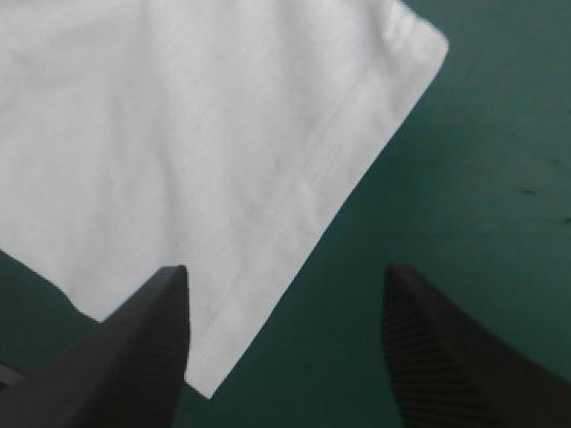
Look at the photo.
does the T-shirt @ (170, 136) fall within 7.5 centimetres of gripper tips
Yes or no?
no
